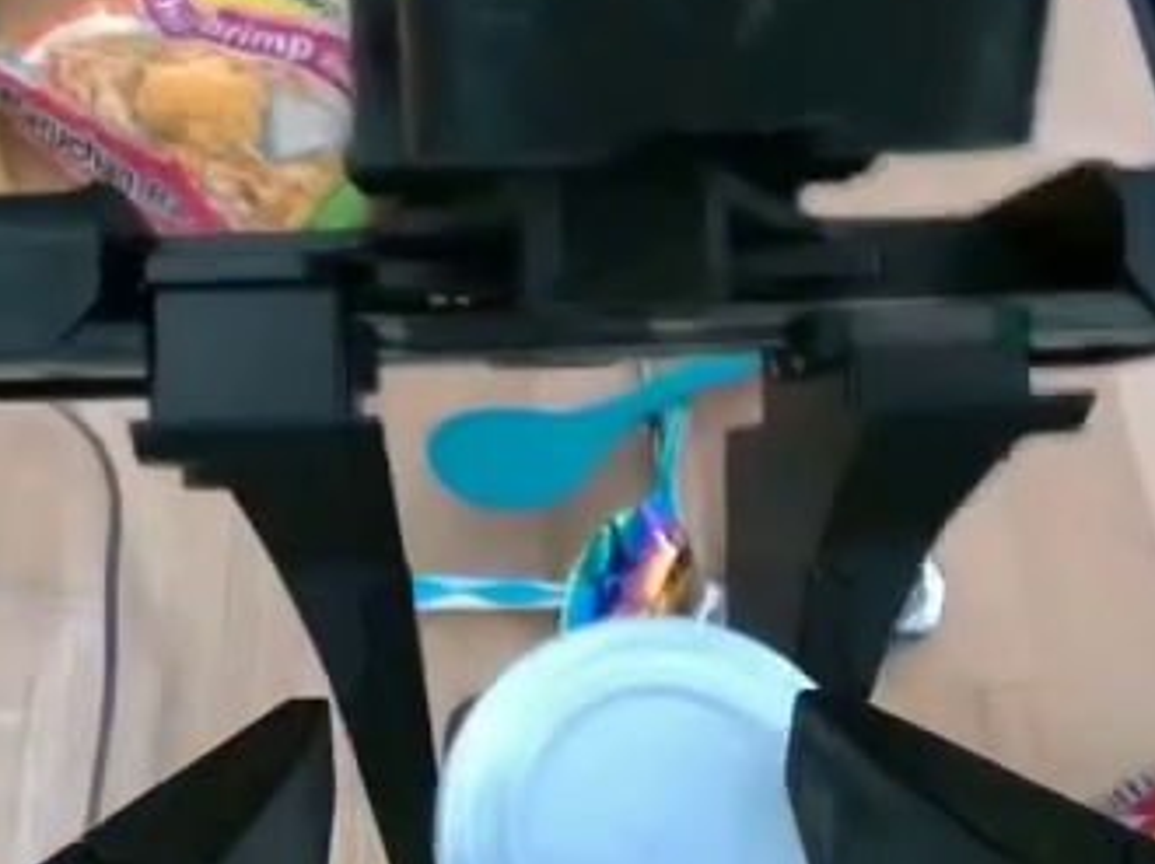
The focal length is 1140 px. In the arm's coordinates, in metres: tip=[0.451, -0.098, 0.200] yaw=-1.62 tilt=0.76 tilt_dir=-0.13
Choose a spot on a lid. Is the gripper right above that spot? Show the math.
Lid: pixel (635, 837)
Going straight down, the gripper lands at: (554, 730)
Error right in the image ≈ 0.008 m
Error up in the image ≈ -0.011 m
Image right, in the arm's axes = (cos(yaw), sin(yaw)) = (cos(-1.62), sin(-1.62)) = (-0.049, -0.999)
Image up, in the arm's axes = (-sin(yaw), cos(yaw)) = (0.999, -0.049)
Move = error right × image right + error up × image up = 0.008 × (-0.049, -0.999) + (-0.011) × (0.999, -0.049) = (-0.011, -0.007) m
Goal = tip + move = (0.451, -0.098) + (-0.011, -0.007) = (0.440, -0.105) m
Length of the move = √((-0.011)² + (-0.007)²) = 0.013 m
Lined up (within 0.02 m)? 0.013 < 0.02, so yes
